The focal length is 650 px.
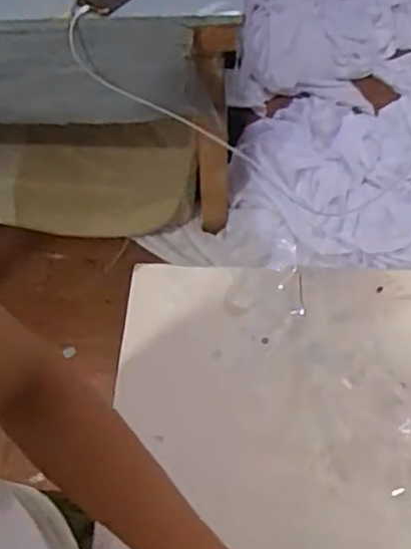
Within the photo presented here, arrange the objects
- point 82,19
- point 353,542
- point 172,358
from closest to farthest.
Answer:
point 353,542
point 172,358
point 82,19

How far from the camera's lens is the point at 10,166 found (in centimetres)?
168.3

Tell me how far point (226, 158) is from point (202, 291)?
3.448 feet

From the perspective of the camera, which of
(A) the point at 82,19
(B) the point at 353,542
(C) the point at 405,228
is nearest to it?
(B) the point at 353,542

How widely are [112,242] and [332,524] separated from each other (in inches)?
50.80

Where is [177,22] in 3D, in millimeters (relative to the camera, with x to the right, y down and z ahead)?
(-49, -447, 1144)

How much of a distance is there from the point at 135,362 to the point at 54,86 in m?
0.798

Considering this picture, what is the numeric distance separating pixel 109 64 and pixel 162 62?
0.101 metres

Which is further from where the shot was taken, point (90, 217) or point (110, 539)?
point (90, 217)

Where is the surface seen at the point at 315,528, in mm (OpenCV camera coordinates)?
(88, 202, 527)

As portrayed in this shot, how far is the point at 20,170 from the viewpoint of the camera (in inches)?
66.56

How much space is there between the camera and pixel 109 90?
1234 mm

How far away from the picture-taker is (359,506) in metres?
0.535

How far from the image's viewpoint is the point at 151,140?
5.448 ft

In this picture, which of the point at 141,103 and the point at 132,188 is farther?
the point at 132,188

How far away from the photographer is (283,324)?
63.5 centimetres

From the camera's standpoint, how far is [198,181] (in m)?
1.671

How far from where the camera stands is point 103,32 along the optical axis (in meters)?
1.173

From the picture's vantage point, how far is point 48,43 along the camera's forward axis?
1.180m

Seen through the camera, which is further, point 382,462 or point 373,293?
point 373,293

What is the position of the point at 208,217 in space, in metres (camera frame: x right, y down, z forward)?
(0.007, -0.150, 1.700)

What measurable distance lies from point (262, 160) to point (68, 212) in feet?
1.721

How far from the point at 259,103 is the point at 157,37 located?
2.795 feet
